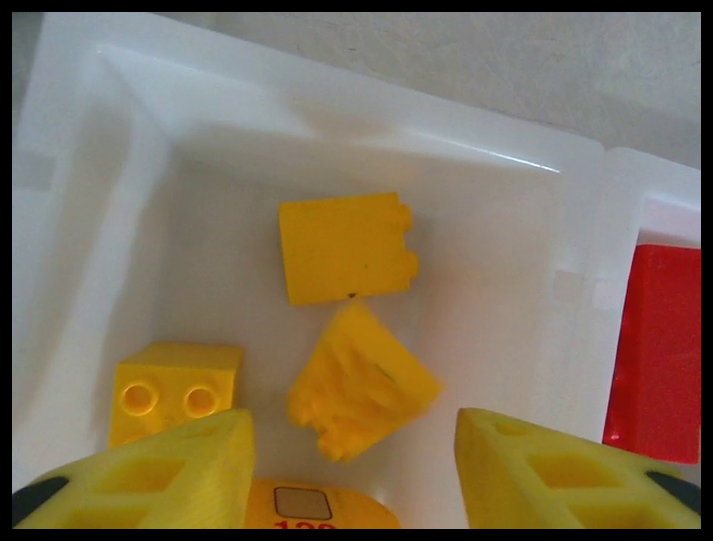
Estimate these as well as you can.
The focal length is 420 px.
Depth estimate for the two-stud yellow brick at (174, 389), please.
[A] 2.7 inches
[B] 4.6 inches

B

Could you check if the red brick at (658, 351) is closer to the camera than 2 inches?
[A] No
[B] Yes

A

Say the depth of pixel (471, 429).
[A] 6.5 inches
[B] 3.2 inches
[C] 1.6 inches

B

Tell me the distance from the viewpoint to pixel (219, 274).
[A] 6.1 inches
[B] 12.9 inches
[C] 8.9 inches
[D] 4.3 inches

A

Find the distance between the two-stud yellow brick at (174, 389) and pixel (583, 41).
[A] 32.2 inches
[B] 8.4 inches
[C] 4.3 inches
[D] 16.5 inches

B

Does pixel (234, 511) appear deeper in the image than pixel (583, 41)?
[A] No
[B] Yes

A

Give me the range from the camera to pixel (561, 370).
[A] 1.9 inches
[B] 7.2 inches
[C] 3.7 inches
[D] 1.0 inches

C

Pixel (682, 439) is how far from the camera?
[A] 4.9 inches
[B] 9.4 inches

A

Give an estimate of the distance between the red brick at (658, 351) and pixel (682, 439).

1.0 inches

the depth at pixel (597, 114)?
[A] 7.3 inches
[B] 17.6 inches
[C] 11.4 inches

A

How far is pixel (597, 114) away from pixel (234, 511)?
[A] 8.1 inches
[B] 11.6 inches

A

